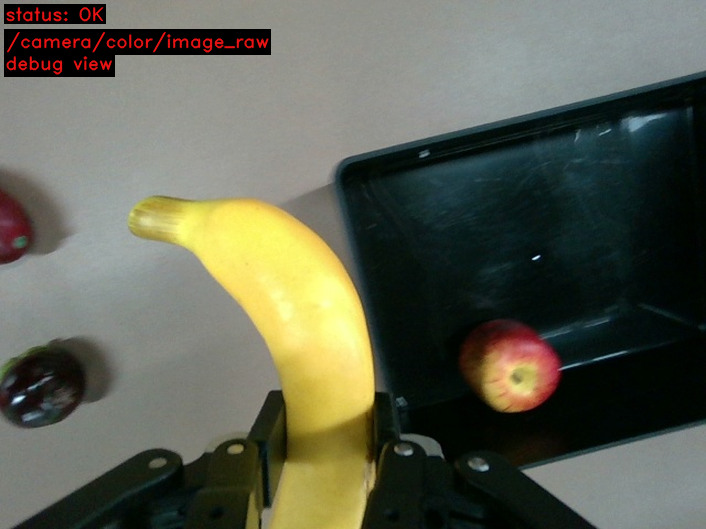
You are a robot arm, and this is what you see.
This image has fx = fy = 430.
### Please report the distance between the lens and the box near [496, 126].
25.3 cm

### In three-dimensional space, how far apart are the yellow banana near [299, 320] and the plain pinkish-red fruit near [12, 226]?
30.3 cm

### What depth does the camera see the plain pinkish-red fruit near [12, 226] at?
31.7 cm

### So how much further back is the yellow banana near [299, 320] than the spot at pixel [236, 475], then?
3.3 cm

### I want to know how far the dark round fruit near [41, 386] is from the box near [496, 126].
38.1 cm

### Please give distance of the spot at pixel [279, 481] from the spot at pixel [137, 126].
30.8 cm

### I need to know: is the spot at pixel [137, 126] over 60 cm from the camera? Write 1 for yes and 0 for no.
0

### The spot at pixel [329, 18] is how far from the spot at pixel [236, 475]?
33.8 cm

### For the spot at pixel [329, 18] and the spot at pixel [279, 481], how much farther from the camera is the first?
18.4 cm

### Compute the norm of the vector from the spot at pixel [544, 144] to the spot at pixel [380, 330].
21.3 cm

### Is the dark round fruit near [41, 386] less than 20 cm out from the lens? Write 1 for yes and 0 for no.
0

